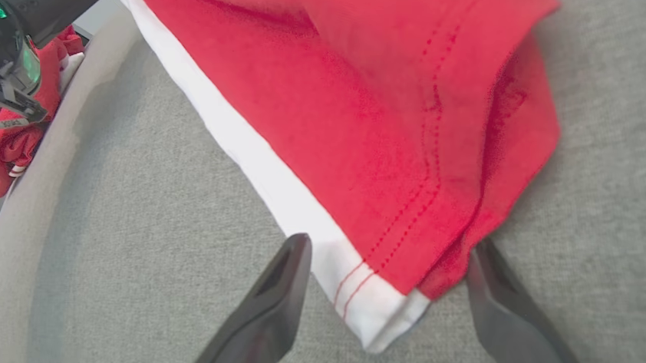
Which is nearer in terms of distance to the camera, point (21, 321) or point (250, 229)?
point (250, 229)

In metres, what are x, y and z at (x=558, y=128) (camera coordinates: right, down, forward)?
(0.050, -0.011, 0.074)

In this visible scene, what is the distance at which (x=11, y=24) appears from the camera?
8.36 inches

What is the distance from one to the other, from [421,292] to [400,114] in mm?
45

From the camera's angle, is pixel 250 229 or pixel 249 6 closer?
pixel 250 229

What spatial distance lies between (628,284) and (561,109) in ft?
0.124

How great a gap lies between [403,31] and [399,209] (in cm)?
4.3

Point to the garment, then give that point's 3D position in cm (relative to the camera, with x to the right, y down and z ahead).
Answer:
[368, 57], at (1.2, -3.2, 9.8)

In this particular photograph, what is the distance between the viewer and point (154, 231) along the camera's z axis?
0.181 m

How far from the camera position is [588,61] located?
0.073m

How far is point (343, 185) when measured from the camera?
11.2cm

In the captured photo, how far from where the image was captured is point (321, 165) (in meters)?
0.120

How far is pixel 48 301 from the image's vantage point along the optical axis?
252 millimetres

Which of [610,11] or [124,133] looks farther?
[124,133]

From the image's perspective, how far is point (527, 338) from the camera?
0.062m

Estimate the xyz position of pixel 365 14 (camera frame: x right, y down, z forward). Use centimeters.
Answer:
(1.1, -4.2, 9.4)

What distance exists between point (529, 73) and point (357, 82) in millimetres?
56

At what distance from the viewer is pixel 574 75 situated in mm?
75
